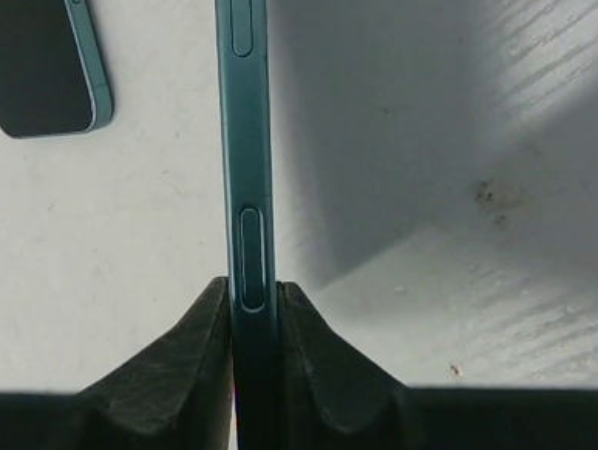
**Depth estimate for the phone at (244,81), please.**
10.5 centimeters, roughly.

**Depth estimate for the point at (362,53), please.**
15.1 centimeters, roughly.

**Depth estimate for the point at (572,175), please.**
13.4 centimeters, roughly.

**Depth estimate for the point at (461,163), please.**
14.7 centimeters, roughly.

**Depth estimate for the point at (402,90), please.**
14.8 centimeters, roughly.

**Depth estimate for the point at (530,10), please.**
12.7 centimeters, roughly.

